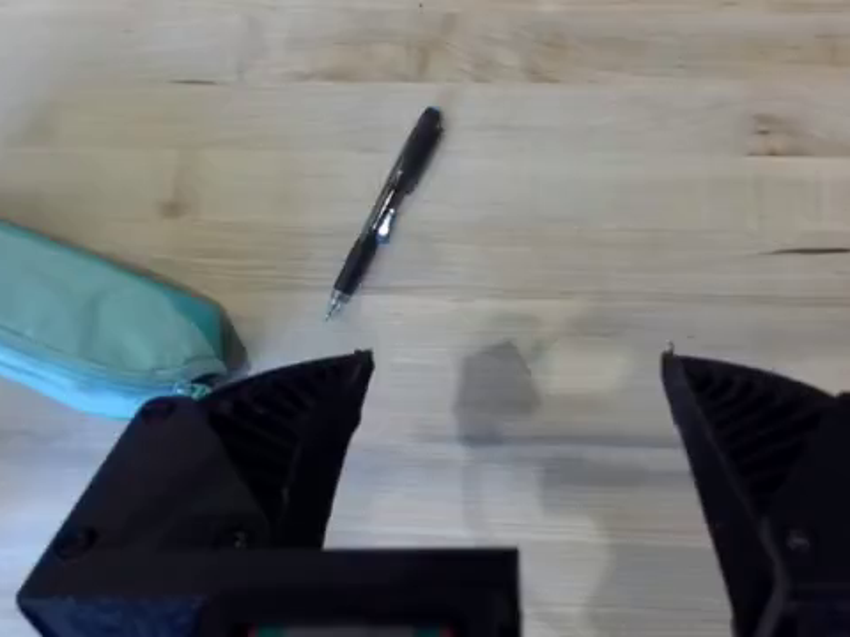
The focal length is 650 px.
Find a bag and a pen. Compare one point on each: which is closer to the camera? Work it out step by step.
Bag: pixel (78, 319), depth ~ 33.8 cm
Pen: pixel (385, 207), depth ~ 40.6 cm
Comparison: 33.8 < 40.6
Closer to the camera: bag
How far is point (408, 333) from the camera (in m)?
0.404
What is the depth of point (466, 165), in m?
0.409
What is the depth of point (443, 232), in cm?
40.7
